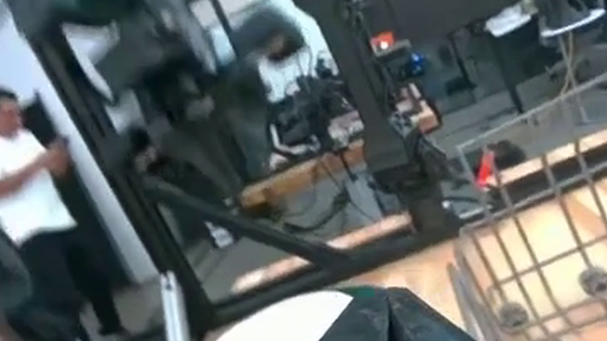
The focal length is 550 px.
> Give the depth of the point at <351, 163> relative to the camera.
Close to 78.9 inches.
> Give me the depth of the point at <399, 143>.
I'd estimate 27.3 inches.
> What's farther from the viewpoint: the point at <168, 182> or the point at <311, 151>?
The point at <311, 151>, by depth.
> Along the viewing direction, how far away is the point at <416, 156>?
Close to 27.9 inches.
